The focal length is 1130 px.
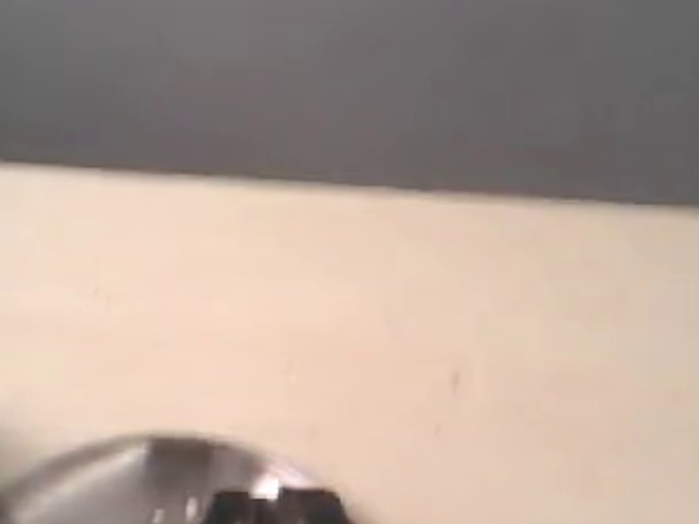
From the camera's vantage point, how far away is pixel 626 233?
70.3 cm

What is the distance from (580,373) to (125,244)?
297 mm

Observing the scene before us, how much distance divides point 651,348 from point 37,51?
652 mm

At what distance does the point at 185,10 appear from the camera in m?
0.97

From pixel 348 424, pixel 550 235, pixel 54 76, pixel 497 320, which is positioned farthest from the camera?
pixel 54 76

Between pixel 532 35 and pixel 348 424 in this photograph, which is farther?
pixel 532 35

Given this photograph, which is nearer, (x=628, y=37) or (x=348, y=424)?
(x=348, y=424)

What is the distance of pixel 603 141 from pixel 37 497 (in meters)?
0.63

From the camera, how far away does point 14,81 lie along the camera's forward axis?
3.445 ft

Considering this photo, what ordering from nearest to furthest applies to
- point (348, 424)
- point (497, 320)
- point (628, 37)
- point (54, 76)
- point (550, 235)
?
point (348, 424) → point (497, 320) → point (550, 235) → point (628, 37) → point (54, 76)

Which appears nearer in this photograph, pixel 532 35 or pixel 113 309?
pixel 113 309

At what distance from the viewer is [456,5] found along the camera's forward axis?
0.93 m

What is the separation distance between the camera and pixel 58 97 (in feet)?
3.45

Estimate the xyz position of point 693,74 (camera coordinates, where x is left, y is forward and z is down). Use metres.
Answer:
(-0.276, 0.937, -0.151)

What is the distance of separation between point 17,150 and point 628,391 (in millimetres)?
717

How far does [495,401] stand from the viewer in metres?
0.59

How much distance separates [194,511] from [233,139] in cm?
56.9

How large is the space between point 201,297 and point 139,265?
0.181 ft

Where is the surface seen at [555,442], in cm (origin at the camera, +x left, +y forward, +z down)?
(-10.0, 56.1, 8.8)

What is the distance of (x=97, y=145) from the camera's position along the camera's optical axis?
1.08 metres

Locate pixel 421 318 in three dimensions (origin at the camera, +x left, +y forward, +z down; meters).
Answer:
(-0.041, 0.644, 0.032)

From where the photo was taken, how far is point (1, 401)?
601 millimetres

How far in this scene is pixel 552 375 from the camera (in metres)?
0.60
